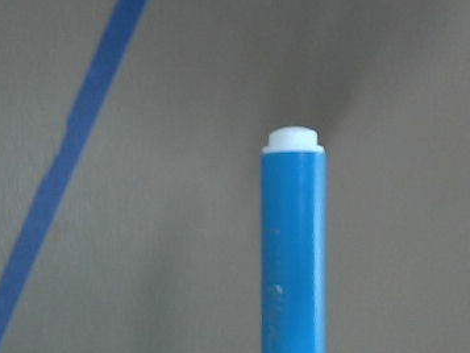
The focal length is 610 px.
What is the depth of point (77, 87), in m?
0.23
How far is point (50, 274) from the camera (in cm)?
26.6
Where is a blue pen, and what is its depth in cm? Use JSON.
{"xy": [292, 156], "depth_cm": 12.8}
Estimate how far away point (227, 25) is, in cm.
23.5
